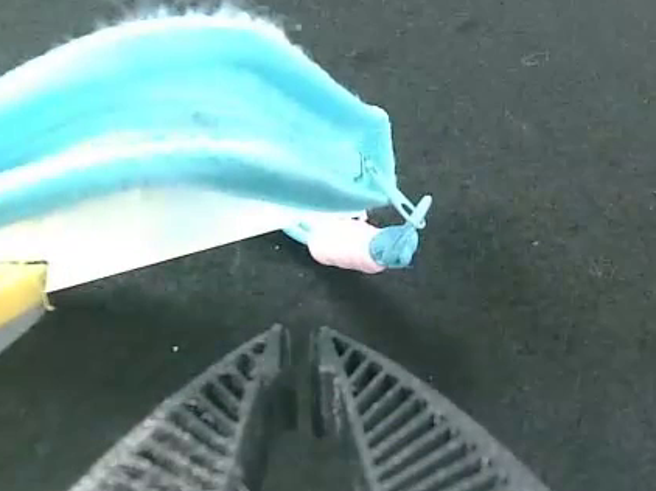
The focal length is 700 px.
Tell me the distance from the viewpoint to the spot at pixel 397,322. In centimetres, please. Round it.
23 centimetres
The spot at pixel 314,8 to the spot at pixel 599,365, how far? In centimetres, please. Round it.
22 centimetres
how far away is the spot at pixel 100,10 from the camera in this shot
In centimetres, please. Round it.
35 centimetres
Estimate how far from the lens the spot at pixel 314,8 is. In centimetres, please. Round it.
34 centimetres
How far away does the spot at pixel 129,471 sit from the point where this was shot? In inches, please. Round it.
4 inches
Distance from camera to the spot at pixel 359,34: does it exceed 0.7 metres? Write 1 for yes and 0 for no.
0
